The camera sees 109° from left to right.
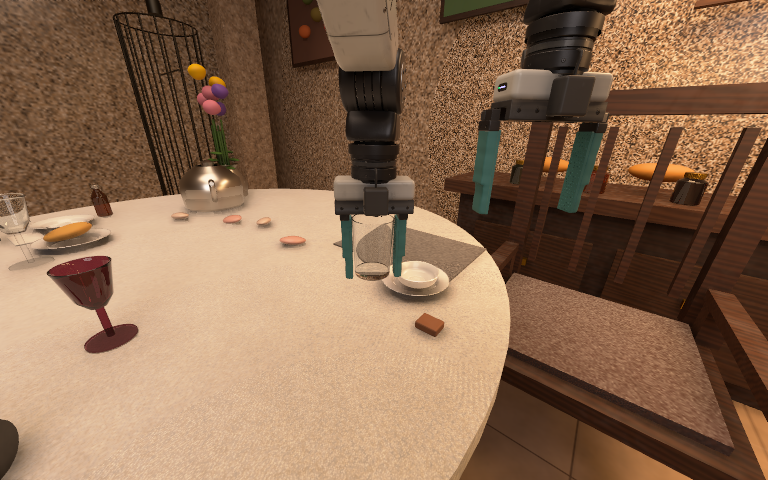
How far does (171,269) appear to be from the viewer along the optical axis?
31.21 inches

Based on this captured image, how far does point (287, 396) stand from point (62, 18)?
476.9cm

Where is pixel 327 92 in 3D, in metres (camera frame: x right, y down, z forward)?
(-0.765, -1.996, 3.724)

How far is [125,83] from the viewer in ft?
10.956

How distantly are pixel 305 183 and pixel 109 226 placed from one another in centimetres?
359.4

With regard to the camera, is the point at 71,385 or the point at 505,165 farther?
the point at 505,165

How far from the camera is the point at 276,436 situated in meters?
0.370

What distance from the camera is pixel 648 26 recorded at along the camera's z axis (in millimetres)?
1816

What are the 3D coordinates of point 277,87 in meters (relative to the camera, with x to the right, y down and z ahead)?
(-1.682, -2.408, 4.345)

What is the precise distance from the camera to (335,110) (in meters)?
3.726

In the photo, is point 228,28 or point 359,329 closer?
point 359,329

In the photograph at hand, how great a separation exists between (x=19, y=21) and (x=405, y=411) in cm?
486.3

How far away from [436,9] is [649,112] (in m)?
2.426

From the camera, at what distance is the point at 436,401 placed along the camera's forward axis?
16.60 inches

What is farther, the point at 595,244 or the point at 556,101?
the point at 595,244

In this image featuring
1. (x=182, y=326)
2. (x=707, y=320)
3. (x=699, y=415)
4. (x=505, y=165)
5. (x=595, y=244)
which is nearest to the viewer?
(x=182, y=326)

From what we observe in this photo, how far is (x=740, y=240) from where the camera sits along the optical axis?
35.24 inches

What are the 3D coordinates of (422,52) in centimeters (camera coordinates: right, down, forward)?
(38.9, -189.6, 278.2)

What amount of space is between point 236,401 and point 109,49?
4.714m

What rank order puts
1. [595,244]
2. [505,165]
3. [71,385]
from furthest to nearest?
[505,165], [595,244], [71,385]

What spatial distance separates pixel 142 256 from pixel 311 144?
3.701m

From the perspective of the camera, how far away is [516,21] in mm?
2241

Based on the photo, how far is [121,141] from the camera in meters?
3.435
